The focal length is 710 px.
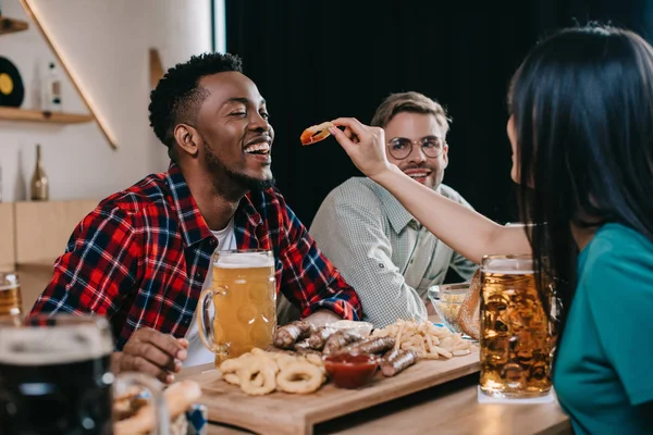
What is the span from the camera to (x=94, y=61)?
4.86 metres

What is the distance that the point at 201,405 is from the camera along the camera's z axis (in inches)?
42.2

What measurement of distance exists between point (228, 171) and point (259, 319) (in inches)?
29.2

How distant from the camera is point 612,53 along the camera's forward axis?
45.7 inches

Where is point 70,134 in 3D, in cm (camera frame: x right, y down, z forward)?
(-168, -55, 469)

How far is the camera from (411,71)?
4469 millimetres

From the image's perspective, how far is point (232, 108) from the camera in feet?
6.98

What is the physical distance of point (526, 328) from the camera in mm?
1234

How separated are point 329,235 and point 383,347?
1.22 meters

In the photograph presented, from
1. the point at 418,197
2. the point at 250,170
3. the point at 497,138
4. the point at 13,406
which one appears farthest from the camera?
the point at 497,138

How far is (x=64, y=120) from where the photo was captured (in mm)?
4570

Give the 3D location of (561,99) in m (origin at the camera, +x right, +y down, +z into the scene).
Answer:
(0.38, -0.19, 1.16)

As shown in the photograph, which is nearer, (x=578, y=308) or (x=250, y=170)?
(x=578, y=308)

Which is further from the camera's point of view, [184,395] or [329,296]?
[329,296]

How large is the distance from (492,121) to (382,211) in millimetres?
1745

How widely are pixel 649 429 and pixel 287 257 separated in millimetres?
1328

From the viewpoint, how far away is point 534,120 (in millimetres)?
1188

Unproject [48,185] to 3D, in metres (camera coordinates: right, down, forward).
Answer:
(-1.74, -0.20, 4.48)

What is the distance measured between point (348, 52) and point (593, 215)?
378 cm

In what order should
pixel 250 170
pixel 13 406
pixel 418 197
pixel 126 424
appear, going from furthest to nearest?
pixel 250 170, pixel 418 197, pixel 126 424, pixel 13 406

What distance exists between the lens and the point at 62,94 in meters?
4.68

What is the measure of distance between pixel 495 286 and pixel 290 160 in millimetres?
3935

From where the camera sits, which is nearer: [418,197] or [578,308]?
[578,308]
